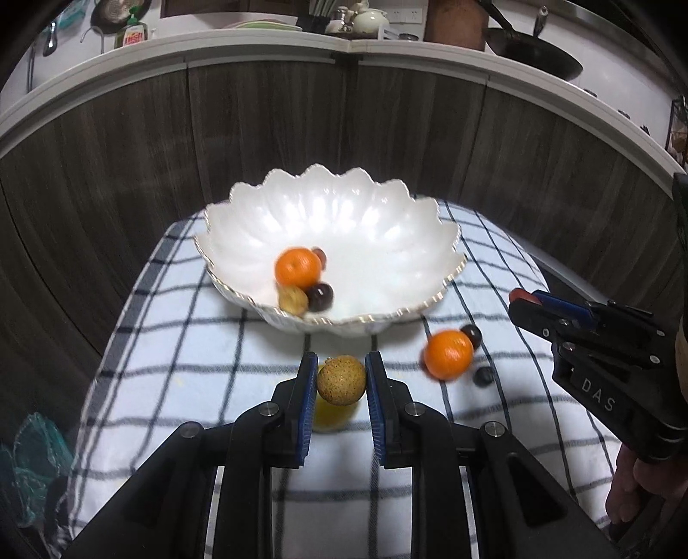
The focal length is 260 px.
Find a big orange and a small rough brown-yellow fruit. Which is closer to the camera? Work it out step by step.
Big orange: at (297, 266), depth ≈ 24.3 cm
Small rough brown-yellow fruit: at (340, 379), depth ≈ 10.2 cm
Compare the depths: 10.2 < 24.3
Closer: small rough brown-yellow fruit
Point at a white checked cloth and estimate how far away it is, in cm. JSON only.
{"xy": [185, 356], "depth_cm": 20.6}
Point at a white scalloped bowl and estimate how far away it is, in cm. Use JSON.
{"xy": [392, 257], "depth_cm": 32.1}
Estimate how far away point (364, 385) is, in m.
0.11
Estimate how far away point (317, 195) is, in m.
0.36
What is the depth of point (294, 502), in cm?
13.5
